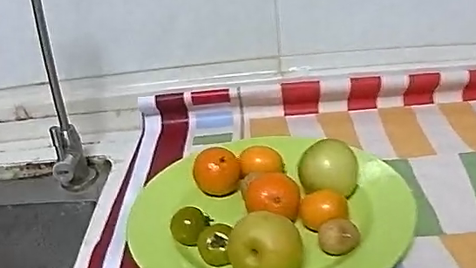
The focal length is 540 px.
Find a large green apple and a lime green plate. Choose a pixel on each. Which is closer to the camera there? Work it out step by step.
Large green apple: at (263, 245), depth: about 33.1 cm
Lime green plate: at (380, 206), depth: about 41.0 cm
Compare the depths: 33.1 < 41.0
Closer: large green apple
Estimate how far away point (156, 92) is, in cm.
56.3
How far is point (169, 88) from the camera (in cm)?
57.1
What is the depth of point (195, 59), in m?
0.572
